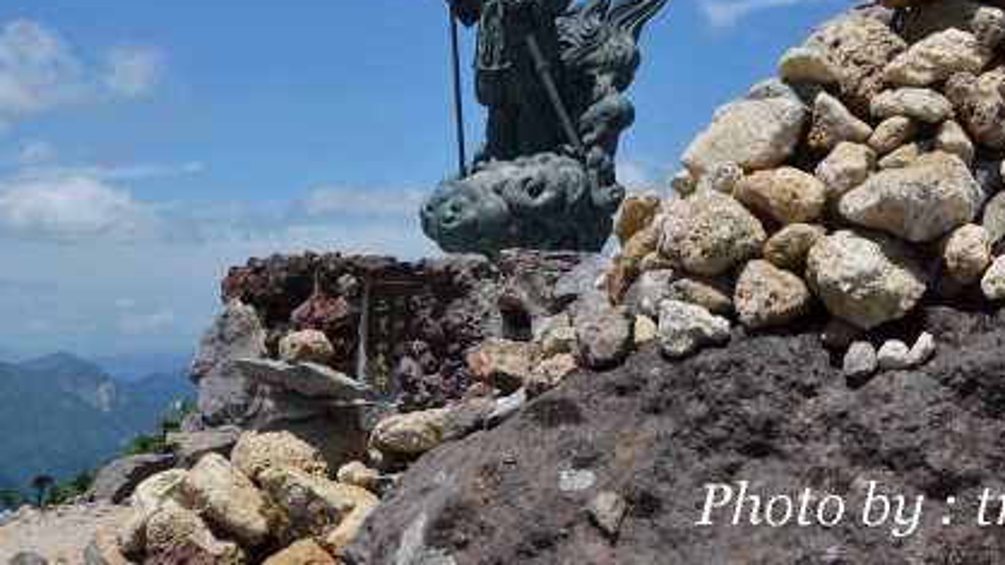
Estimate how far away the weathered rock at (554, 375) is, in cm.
455.1
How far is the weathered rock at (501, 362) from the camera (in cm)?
495.7
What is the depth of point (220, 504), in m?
4.918
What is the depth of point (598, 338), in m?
4.410
